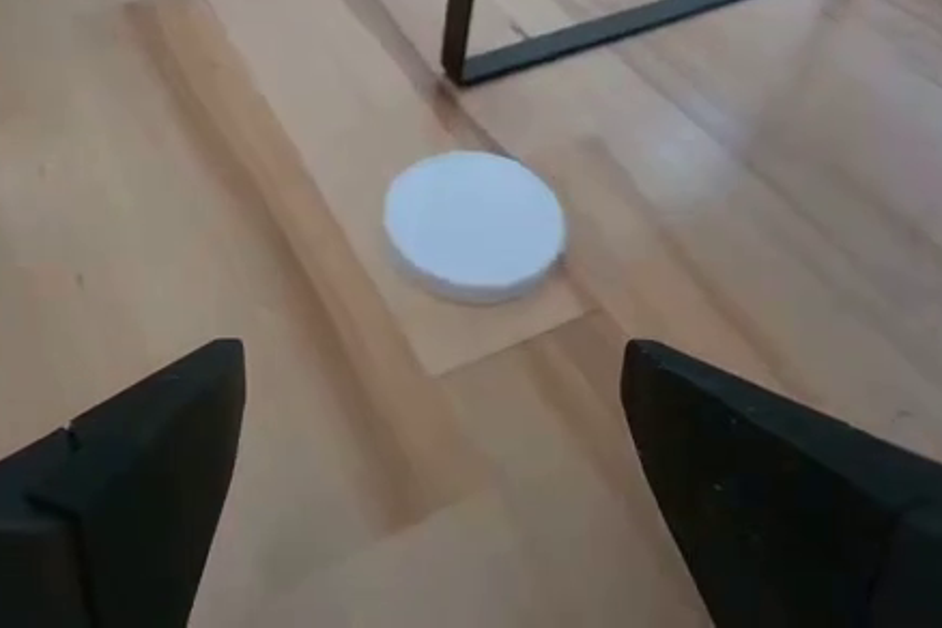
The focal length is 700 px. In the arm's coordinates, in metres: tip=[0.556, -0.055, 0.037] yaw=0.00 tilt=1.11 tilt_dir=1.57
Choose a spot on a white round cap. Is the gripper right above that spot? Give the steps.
White round cap: at (474, 209)
Going straight down, the gripper lands at: (431, 471)
Offset right in the image ≈ 0.014 m
Offset up in the image ≈ 0.067 m
Image right, in the arm's axes = (cos(yaw), sin(yaw)) = (cos(0.00), sin(0.00)) = (1.000, 0.000)
Image up, in the arm's axes = (-sin(yaw), cos(yaw)) = (0.000, 1.000)
Move = offset right · image right + offset up · image up = 0.014 · (1.000, 0.000) + 0.067 · (0.000, 1.000) = (0.014, 0.067) m
Target = tip + move = (0.556, -0.055) + (0.014, 0.067) = (0.570, 0.012) m
Distance to move = √(0.014² + 0.067²) = 0.068 m
Lined up (within 0.02 m)? 0.068 ≥ 0.02, so no
